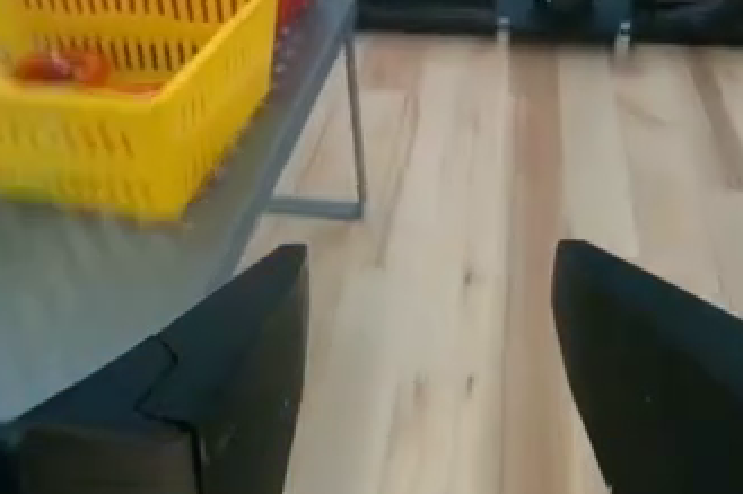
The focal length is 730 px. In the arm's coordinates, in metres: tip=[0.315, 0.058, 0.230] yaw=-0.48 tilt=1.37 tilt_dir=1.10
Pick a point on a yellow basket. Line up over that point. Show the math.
Yellow basket: at (109, 150)
Spot straight below the gripper: below the picture
Error right in the picture ≈ -0.099 m
Error up in the picture ≈ 0.116 m
Picture right, in the arm's axes = (cos(yaw), sin(yaw)) = (cos(-0.48), sin(-0.48)) = (0.887, -0.462)
Picture up, in the arm's axes = (-sin(yaw), cos(yaw)) = (0.462, 0.887)
Move = error right * picture right + error up * picture up = -0.099 * (0.887, -0.462) + 0.116 * (0.462, 0.887) = (-0.034, 0.149) m
Target = tip + move = (0.315, 0.058) + (-0.034, 0.149) = (0.281, 0.207) m
Distance to move = sqrt((-0.034)^2 + 0.149^2) = 0.153 m
Already lined up (within 0.02 m)? 0.153 >= 0.02, so no
